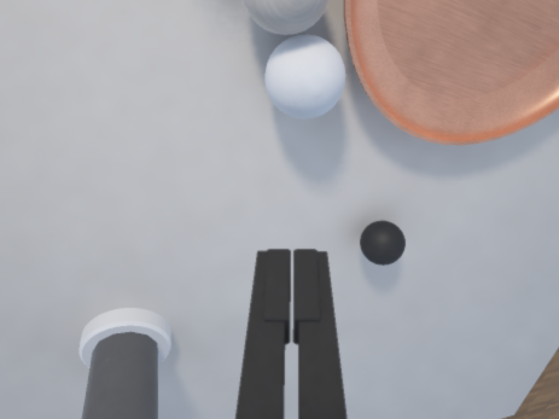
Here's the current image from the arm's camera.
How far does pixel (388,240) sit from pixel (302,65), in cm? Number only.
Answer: 20.3
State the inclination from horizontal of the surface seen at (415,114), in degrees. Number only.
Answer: 31
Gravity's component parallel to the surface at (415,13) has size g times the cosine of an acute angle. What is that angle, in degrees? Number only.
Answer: 90
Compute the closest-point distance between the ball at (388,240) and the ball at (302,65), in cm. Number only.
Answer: 15.0
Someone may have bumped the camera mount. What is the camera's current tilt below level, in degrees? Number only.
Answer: 51
